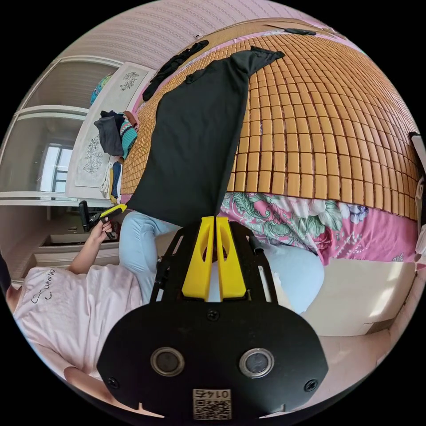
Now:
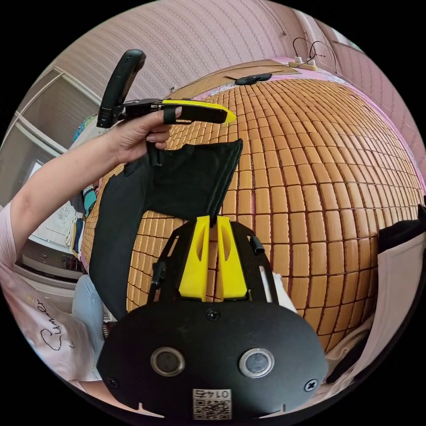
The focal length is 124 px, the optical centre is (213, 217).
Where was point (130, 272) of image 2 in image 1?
[248, 142]
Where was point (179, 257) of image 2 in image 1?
on the gripper
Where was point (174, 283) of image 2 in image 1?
on the gripper
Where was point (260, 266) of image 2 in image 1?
on the gripper
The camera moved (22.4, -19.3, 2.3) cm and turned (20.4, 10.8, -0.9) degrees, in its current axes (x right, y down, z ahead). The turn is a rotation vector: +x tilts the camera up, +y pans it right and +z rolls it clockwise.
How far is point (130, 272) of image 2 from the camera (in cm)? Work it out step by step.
Match in image 1: (248, 142)
Lens distortion: too large to triangulate
Depth ≈ 24.1 cm
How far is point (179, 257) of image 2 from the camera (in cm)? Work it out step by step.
Match in image 1: it moves with the camera, so can't triangulate
Depth ≈ 7.6 cm
